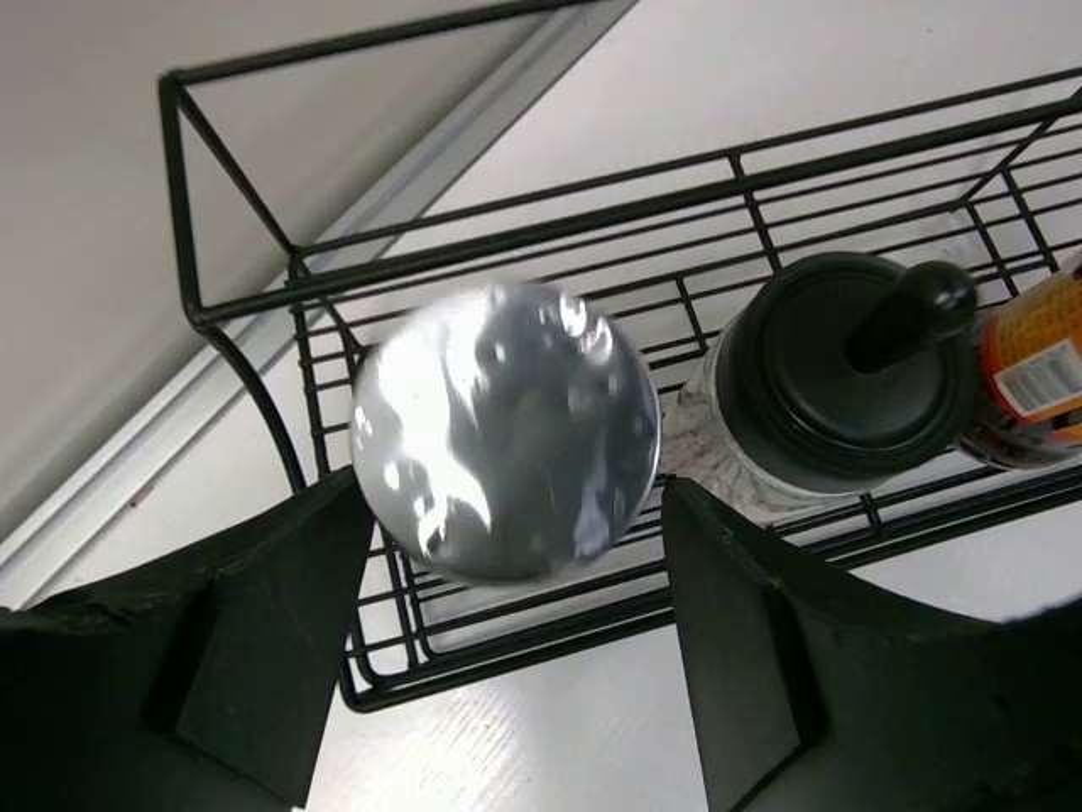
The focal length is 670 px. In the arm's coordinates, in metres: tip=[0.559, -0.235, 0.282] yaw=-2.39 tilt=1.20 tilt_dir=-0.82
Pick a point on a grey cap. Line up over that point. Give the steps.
Grey cap: at (502, 430)
Going straight down, the gripper lands at: (514, 486)
Gap right in the picture ~ -0.001 m
Gap up in the picture ~ 0.005 m
Picture right, in the arm's axes = (cos(yaw), sin(yaw)) = (cos(-2.39), sin(-2.39)) = (-0.731, -0.683)
Picture up, in the arm's axes = (-sin(yaw), cos(yaw)) = (0.683, -0.731)
Move = gap right * picture right + gap up * picture up = -0.001 * (-0.731, -0.683) + 0.005 * (0.683, -0.731) = (0.004, -0.003) m
Goal = tip + move = (0.559, -0.235) + (0.004, -0.003) = (0.563, -0.238) m
Length of the move = sqrt(0.004**2 + (-0.003)**2) = 0.005 m
Lined up before the move (within 0.02 m)? 0.005 < 0.02, so yes
